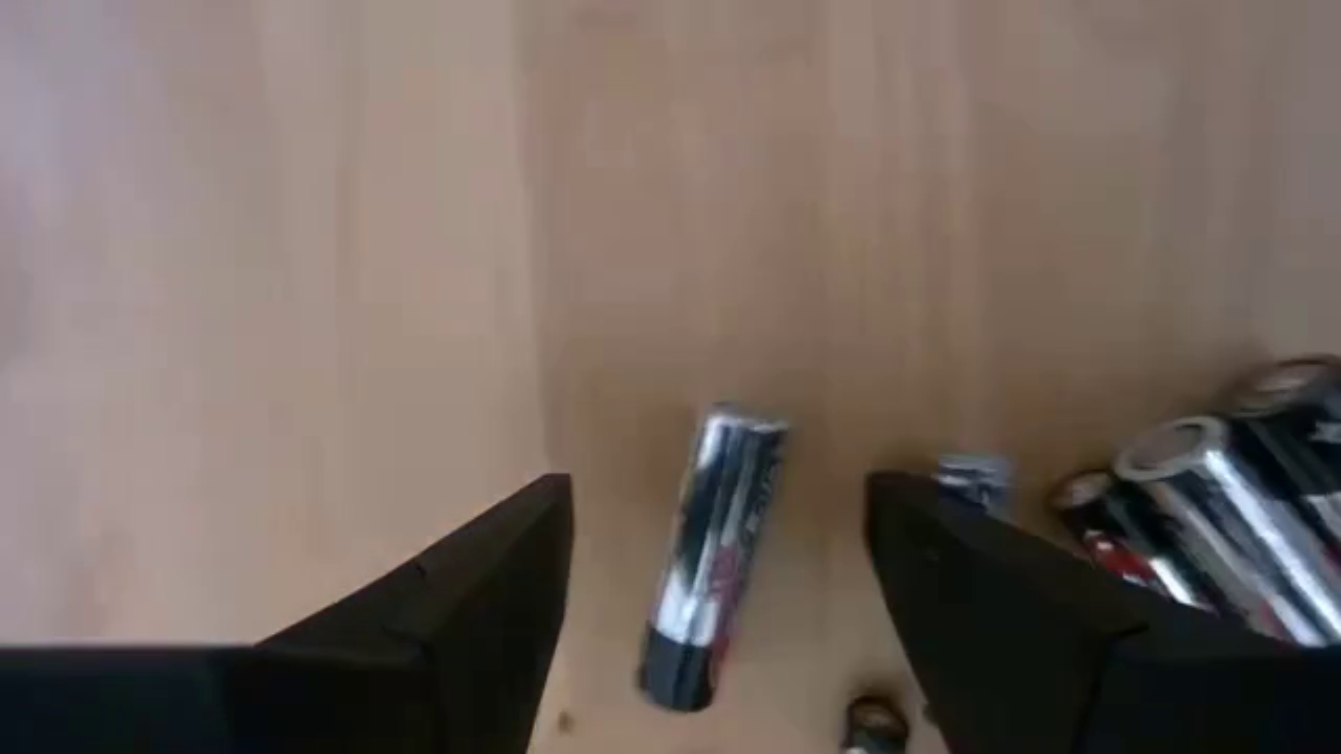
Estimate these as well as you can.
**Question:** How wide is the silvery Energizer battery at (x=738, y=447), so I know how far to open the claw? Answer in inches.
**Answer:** 0.5 in

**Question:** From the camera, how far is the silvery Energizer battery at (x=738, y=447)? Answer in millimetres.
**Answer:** 102 mm

